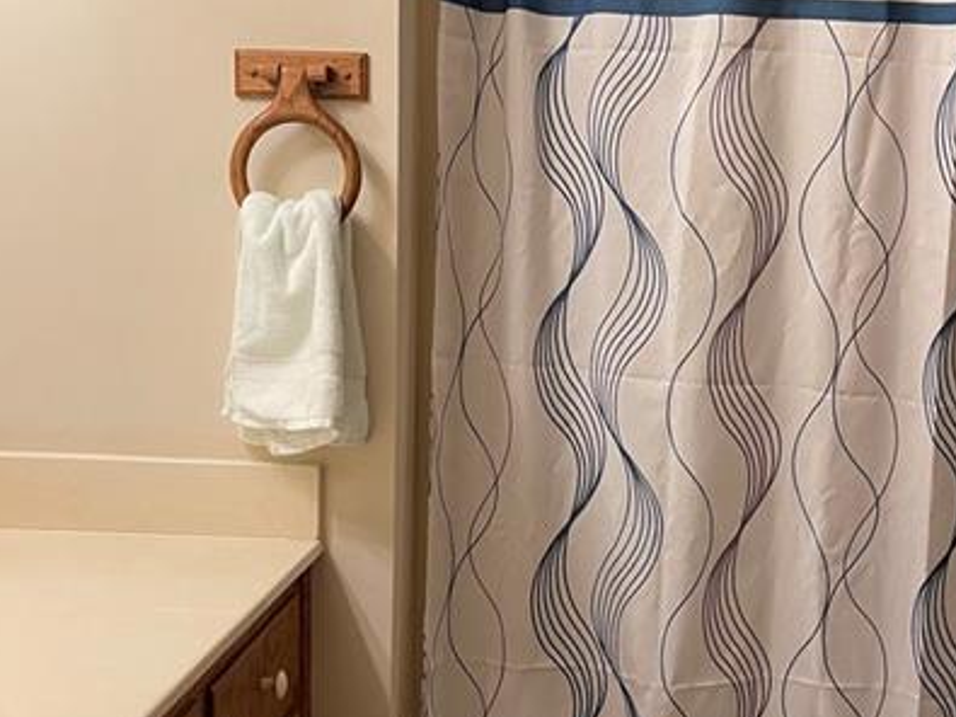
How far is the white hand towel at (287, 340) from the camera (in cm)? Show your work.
Endpoints: (285, 197), (299, 458)
True span ≈ 34.2 cm
Span in pixels = sqrt((299 - 285)^2 + (458 - 197)^2) = 261 px
Focal length ≈ 1470 px
Distance = focal length * true span / span in pixels = 1470 * 34.2 / 261 = 192.6 cm
